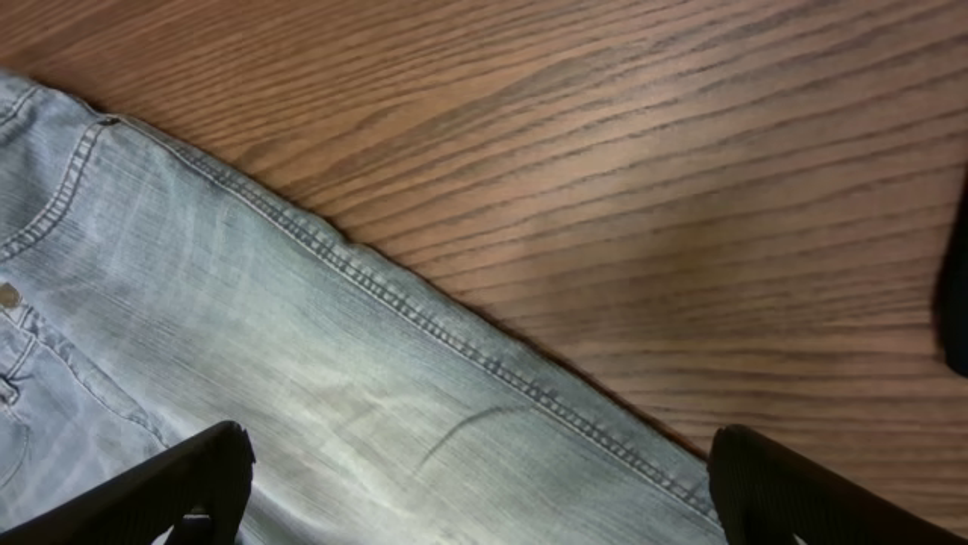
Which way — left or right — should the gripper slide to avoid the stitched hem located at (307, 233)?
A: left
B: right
B

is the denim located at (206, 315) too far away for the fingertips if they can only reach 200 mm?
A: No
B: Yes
B

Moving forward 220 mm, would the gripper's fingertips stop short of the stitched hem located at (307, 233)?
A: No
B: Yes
A

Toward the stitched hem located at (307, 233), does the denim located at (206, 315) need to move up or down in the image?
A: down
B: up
B

